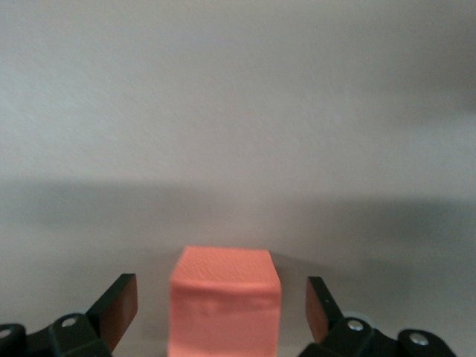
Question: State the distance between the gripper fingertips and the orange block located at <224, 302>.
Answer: 0.014 m.

